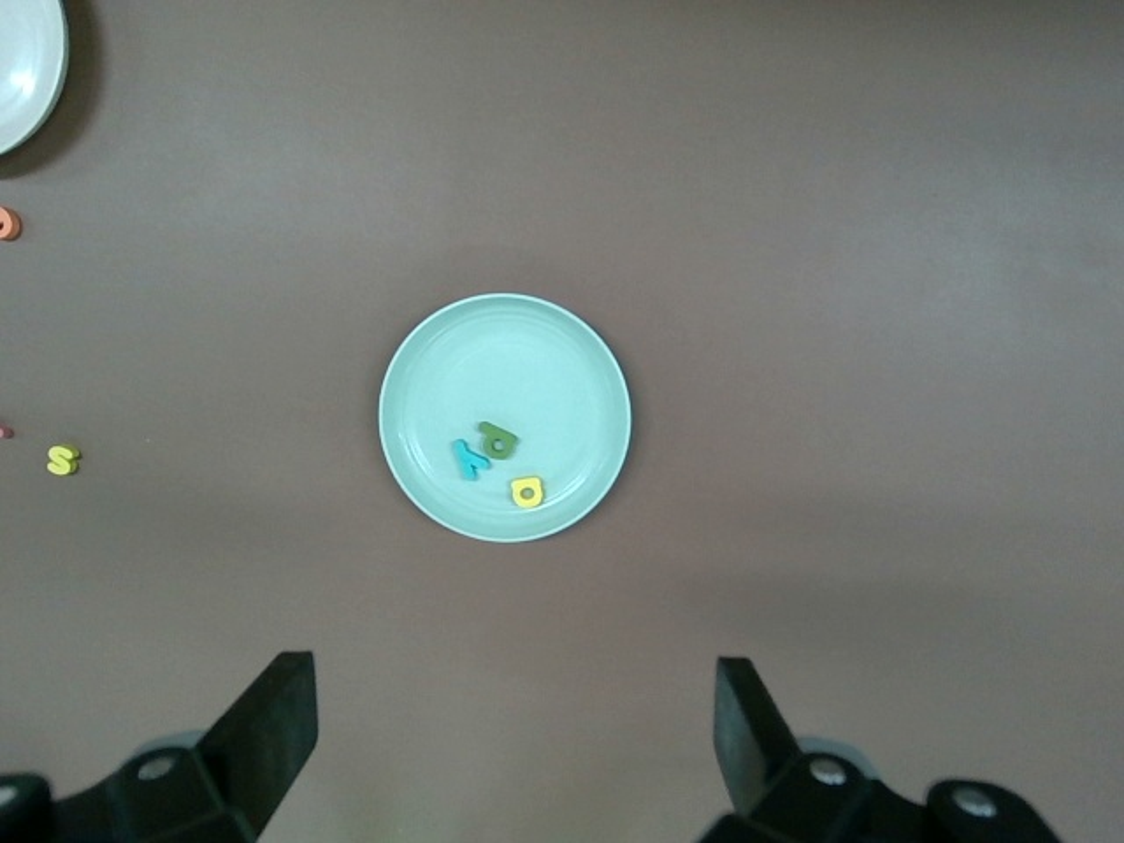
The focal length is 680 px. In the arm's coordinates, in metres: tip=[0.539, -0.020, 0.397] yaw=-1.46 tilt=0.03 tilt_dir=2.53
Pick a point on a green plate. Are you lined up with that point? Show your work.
Green plate: pixel (510, 360)
Where the gripper would land: (558, 430)
Gap right in the picture ≈ -0.038 m
Gap up in the picture ≈ 0.057 m
Picture right, in the arm's axes = (cos(yaw), sin(yaw)) = (cos(-1.46), sin(-1.46)) = (0.111, -0.994)
Picture up, in the arm's axes = (-sin(yaw), cos(yaw)) = (0.994, 0.111)
Move = gap right × picture right + gap up × picture up = -0.038 × (0.111, -0.994) + 0.057 × (0.994, 0.111) = (0.052, 0.044) m
Target = tip + move = (0.539, -0.020) + (0.052, 0.044) = (0.591, 0.024) m
Length of the move = √(0.052² + 0.044²) = 0.068 m
Lined up (within 0.02 m)? 0.068 ≥ 0.02, so no
